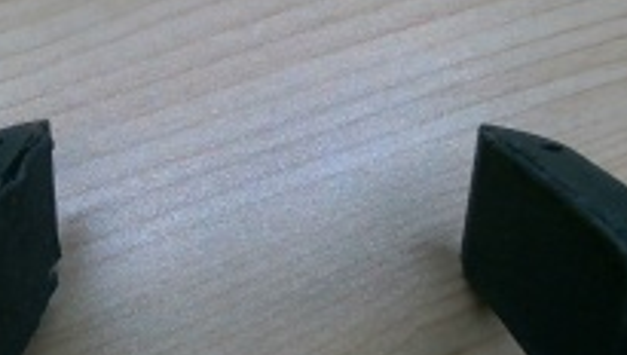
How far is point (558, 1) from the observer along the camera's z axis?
0.142 m

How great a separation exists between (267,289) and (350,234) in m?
0.017

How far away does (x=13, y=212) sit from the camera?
69mm

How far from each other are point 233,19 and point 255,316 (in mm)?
58

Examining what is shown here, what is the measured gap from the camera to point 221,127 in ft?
0.386

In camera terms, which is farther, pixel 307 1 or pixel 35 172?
pixel 307 1

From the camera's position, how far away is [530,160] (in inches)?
3.43

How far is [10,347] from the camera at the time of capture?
0.226ft

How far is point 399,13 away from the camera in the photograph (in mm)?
135

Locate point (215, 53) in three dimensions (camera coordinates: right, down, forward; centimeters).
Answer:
(-1.9, -2.4, 12.4)

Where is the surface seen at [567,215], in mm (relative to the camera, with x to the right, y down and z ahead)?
(27, 4, 79)

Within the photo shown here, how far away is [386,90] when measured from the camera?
12.7cm

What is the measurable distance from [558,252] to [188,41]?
0.075 m

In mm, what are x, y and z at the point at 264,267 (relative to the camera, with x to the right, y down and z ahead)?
(-8, 14, 108)

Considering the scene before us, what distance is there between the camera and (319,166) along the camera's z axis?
118 millimetres

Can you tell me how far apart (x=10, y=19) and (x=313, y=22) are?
0.196 feet

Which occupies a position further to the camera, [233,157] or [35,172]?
[233,157]

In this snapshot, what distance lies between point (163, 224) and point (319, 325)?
29 mm

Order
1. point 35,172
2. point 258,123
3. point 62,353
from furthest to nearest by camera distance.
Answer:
point 258,123
point 62,353
point 35,172

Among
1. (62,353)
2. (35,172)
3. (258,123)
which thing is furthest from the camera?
(258,123)

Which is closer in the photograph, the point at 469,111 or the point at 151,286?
the point at 151,286

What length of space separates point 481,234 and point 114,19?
0.254 feet

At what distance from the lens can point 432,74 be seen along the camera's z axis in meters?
0.130
